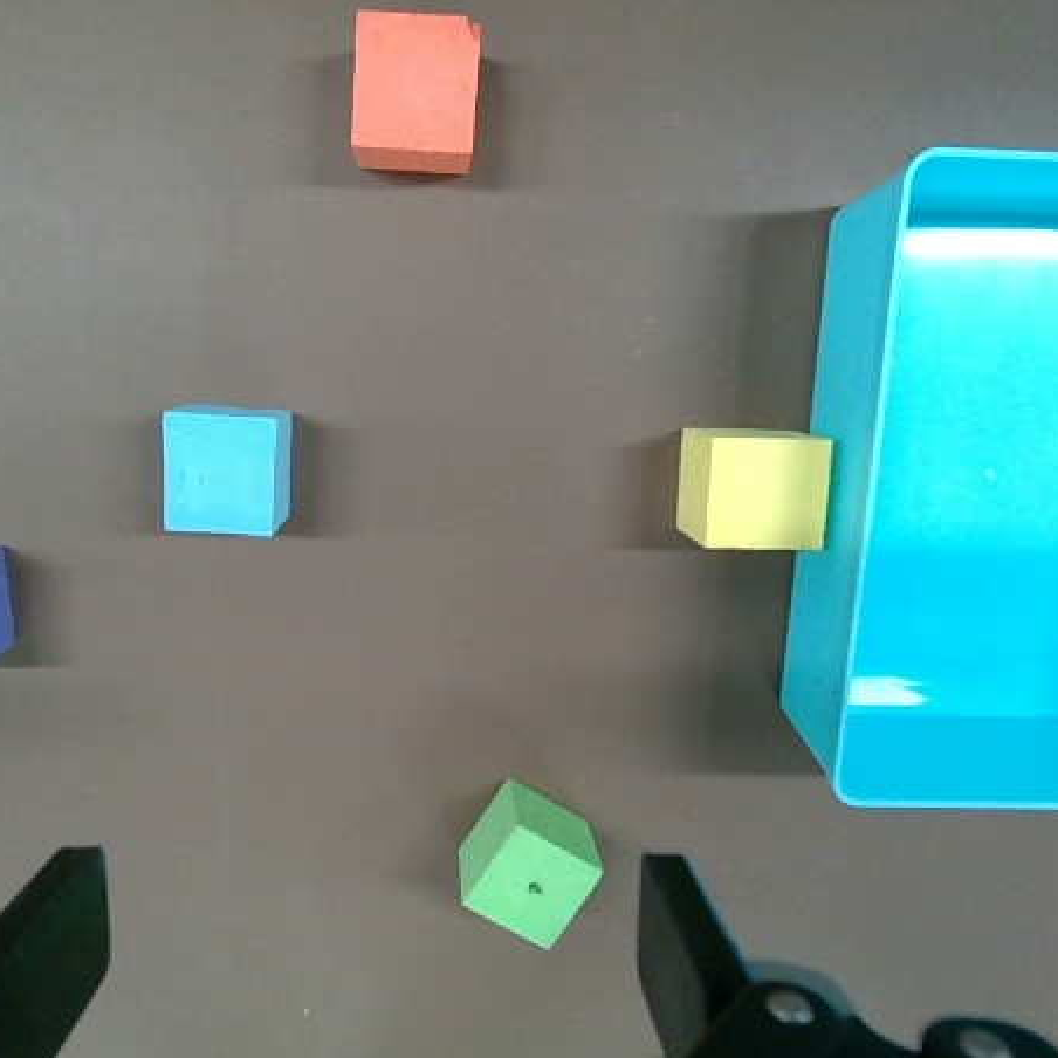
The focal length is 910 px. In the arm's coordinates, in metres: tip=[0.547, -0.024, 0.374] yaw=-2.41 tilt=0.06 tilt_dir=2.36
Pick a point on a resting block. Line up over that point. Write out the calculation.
Resting block: pixel (532, 862)
Spot straight below the gripper: (414, 528)
Gap right in the picture ~ 0.065 m
Gap up in the picture ~ -0.186 m
Picture right, in the arm's axes = (cos(yaw), sin(yaw)) = (cos(-2.41), sin(-2.41)) = (-0.744, -0.668)
Picture up, in the arm's axes = (-sin(yaw), cos(yaw)) = (0.668, -0.744)
Move = gap right * picture right + gap up * picture up = 0.065 * (-0.744, -0.668) + (-0.186) * (0.668, -0.744) = (-0.173, 0.095) m
Target = tip + move = (0.547, -0.024) + (-0.173, 0.095) = (0.374, 0.071) m
Distance to move = sqrt((-0.173)**2 + 0.095**2) = 0.197 m
Already lined up (within 0.02 m)? 0.197 >= 0.02, so no
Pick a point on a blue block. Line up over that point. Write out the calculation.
Blue block: pixel (225, 452)
Spot straight below the gripper: (414, 528)
Gap right in the picture ~ -0.096 m
Gap up in the picture ~ 0.051 m
Picture right, in the arm's axes = (cos(yaw), sin(yaw)) = (cos(-2.41), sin(-2.41)) = (-0.744, -0.668)
Picture up, in the arm's axes = (-sin(yaw), cos(yaw)) = (0.668, -0.744)
Move = gap right * picture right + gap up * picture up = -0.096 * (-0.744, -0.668) + 0.051 * (0.668, -0.744) = (0.105, 0.026) m
Target = tip + move = (0.547, -0.024) + (0.105, 0.026) = (0.652, 0.002) m
Distance to move = sqrt(0.105**2 + 0.026**2) = 0.108 m
Already lined up (within 0.02 m)? 0.108 >= 0.02, so no
